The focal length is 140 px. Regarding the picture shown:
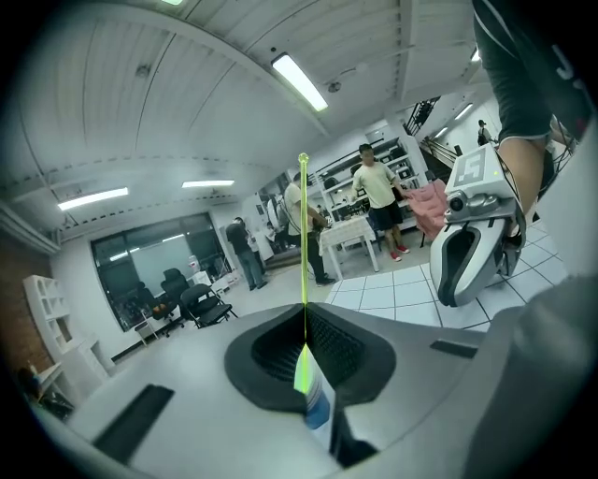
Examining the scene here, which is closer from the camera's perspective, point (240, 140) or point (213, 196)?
point (240, 140)

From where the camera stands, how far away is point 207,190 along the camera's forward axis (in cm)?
350.8

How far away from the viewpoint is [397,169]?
7.567 ft

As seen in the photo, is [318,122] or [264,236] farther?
[264,236]

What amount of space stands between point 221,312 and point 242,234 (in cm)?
183.2

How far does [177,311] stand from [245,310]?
71.59 inches

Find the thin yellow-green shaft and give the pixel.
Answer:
(304, 243)

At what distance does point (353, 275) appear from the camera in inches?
78.47

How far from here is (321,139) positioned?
128.12 inches

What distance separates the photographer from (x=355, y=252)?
2876 millimetres

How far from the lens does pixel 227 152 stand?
2.408 metres

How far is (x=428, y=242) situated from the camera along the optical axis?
1809 millimetres

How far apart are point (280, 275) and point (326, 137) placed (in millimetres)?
3729

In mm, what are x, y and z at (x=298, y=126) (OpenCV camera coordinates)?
(-23, -2257, 2497)

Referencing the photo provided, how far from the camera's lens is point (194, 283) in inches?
119.80

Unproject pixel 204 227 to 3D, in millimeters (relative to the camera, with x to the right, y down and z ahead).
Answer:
(-2980, -280, 3963)

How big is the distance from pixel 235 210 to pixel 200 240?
5.274ft

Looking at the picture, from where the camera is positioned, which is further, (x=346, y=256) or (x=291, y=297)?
(x=346, y=256)
